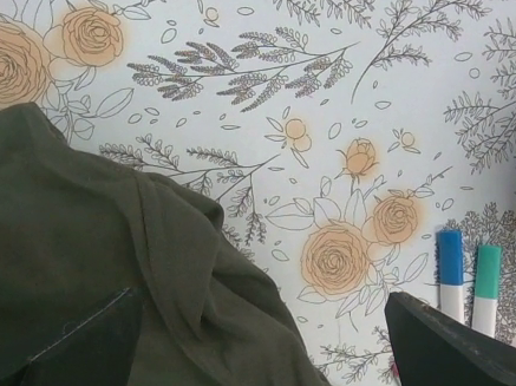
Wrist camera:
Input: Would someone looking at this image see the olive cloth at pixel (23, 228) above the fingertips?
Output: Yep.
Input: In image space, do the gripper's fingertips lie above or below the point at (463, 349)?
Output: Above.
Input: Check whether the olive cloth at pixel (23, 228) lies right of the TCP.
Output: Nope.
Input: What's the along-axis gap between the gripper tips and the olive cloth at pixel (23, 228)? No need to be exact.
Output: 4 cm.
